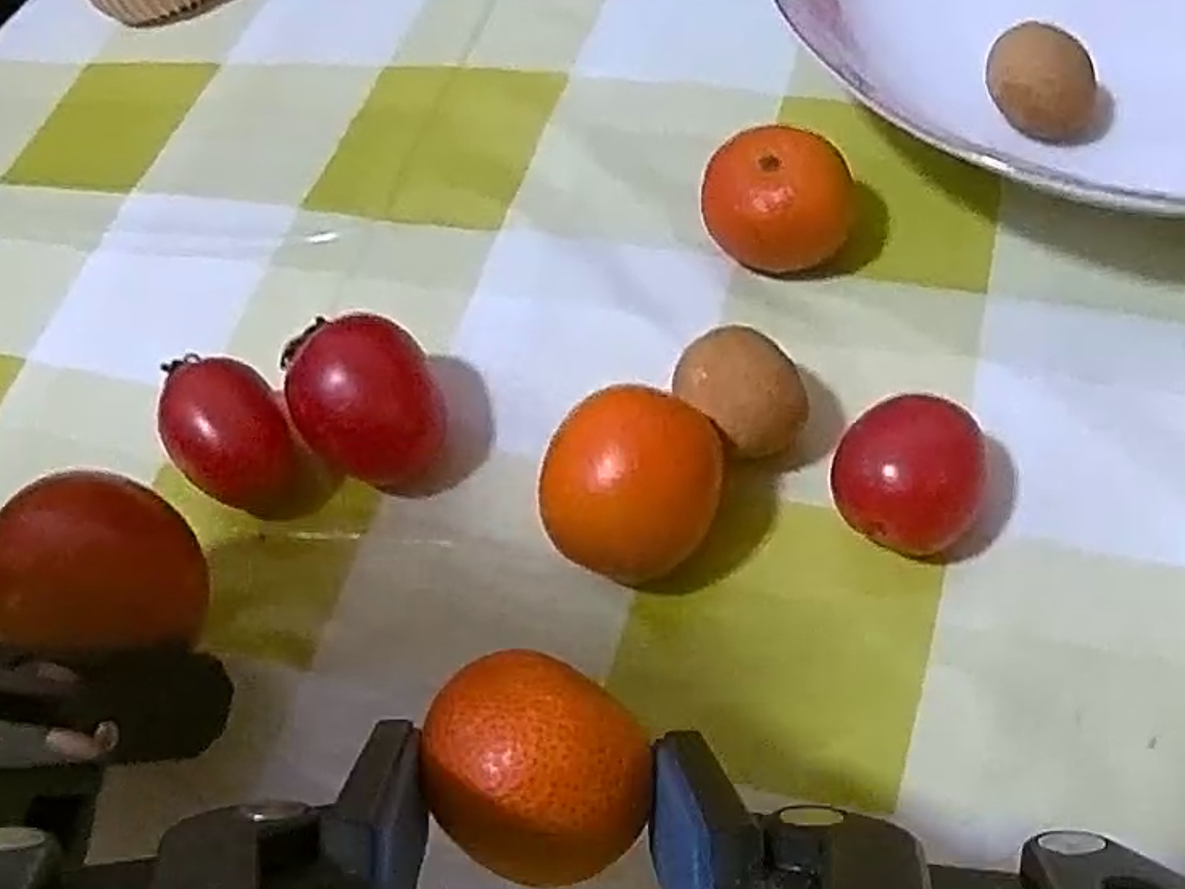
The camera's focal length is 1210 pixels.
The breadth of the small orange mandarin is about 3.0 cm.
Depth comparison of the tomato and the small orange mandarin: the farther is the tomato.
